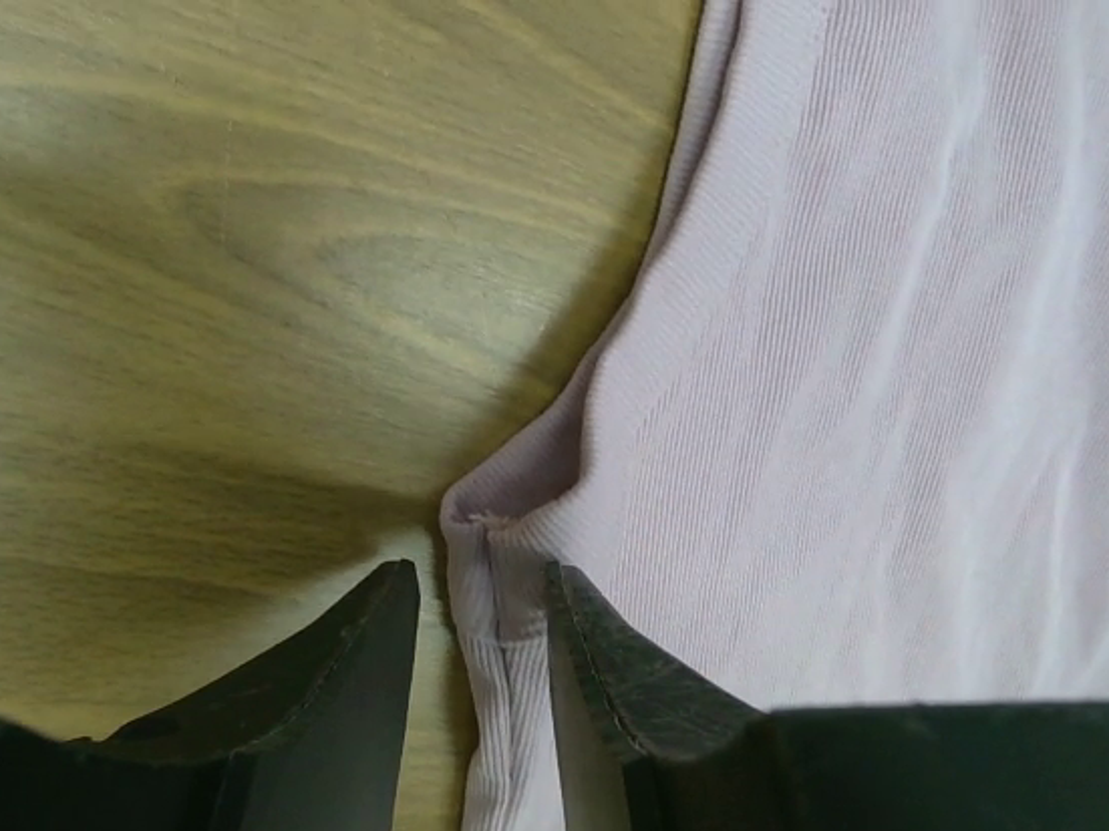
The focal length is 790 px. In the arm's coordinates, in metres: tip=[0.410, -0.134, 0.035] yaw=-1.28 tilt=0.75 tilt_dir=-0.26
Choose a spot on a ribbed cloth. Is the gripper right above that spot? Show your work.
Ribbed cloth: pixel (842, 457)
Spot straight below the gripper: (454, 558)
Gap right in the image ≈ 0.111 m
Gap up in the image ≈ 0.009 m
Image right, in the arm's axes = (cos(yaw), sin(yaw)) = (cos(-1.28), sin(-1.28)) = (0.287, -0.958)
Image up, in the arm's axes = (-sin(yaw), cos(yaw)) = (0.958, 0.287)
Move = gap right × image right + gap up × image up = 0.111 × (0.287, -0.958) + 0.009 × (0.958, 0.287) = (0.040, -0.104) m
Target = tip + move = (0.410, -0.134) + (0.040, -0.104) = (0.450, -0.238) m
Length of the move = √(0.040² + (-0.104)²) = 0.111 m
Lined up (within 0.02 m)? 0.111 ≥ 0.02, so no
